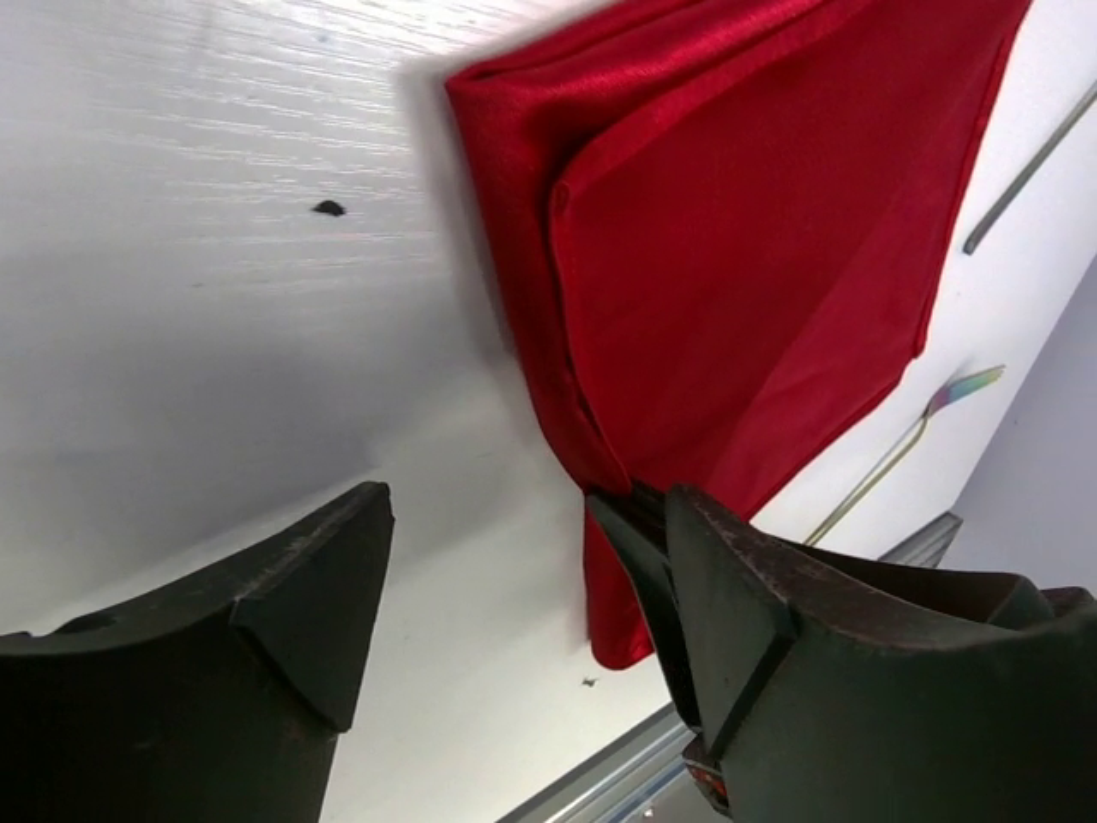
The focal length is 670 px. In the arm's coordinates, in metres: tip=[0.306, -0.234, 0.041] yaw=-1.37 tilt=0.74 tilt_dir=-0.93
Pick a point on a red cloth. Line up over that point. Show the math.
Red cloth: pixel (722, 184)
Going straight down, the gripper lands at: (450, 431)
Offset right in the picture ~ 0.090 m
Offset up in the picture ~ 0.047 m
Picture right, in the arm's axes = (cos(yaw), sin(yaw)) = (cos(-1.37), sin(-1.37)) = (0.199, -0.980)
Picture up, in the arm's axes = (-sin(yaw), cos(yaw)) = (0.980, 0.199)
Move = offset right * picture right + offset up * picture up = 0.090 * (0.199, -0.980) + 0.047 * (0.980, 0.199) = (0.064, -0.079) m
New position = tip + move = (0.306, -0.234) + (0.064, -0.079) = (0.370, -0.313) m
Length of the move = sqrt(0.064**2 + (-0.079)**2) = 0.102 m
Lined up to begin with (within 0.02 m)? 0.102 >= 0.02, so no
